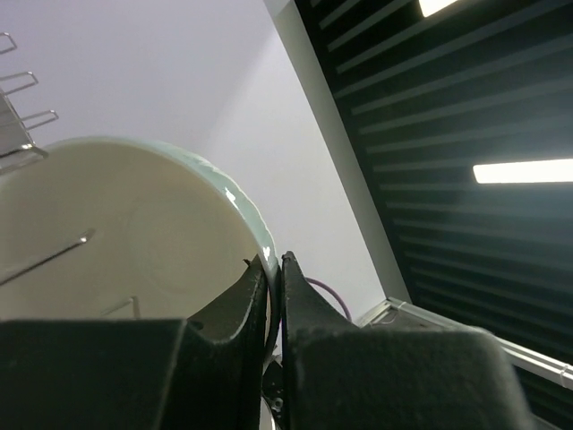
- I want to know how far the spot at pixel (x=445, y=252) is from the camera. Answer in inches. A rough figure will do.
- 109 inches.
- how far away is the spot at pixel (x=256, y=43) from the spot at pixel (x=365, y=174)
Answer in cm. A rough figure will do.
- 233 centimetres.
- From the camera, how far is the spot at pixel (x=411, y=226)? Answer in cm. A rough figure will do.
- 294 centimetres.
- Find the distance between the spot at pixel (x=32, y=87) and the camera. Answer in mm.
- 672 millimetres.
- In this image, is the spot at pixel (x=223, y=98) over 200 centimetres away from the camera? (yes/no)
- No.
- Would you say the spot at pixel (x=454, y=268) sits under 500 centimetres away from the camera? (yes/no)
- Yes.
